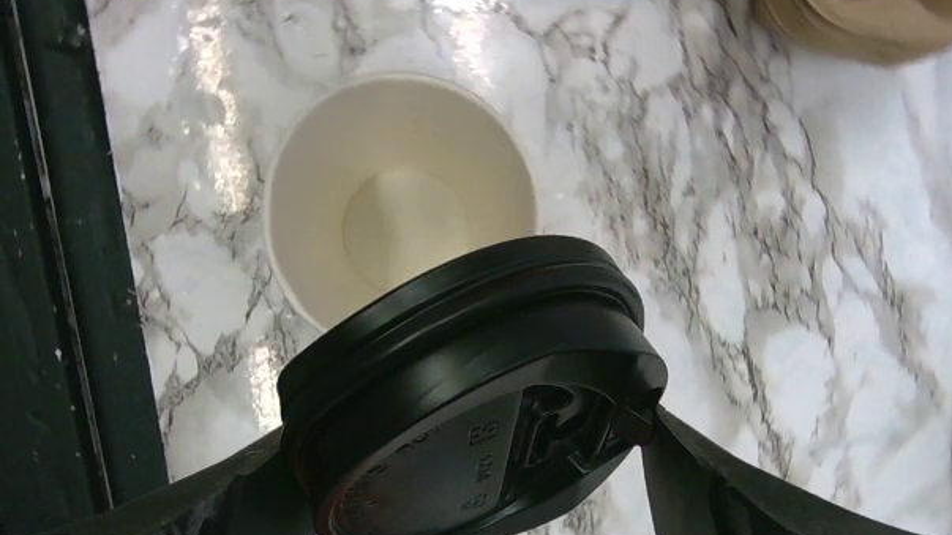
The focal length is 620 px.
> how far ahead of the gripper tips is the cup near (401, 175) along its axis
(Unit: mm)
175 mm.
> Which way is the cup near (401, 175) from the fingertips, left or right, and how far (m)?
Left 0.045 m.
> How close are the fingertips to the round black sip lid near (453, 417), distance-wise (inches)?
1.8 in.
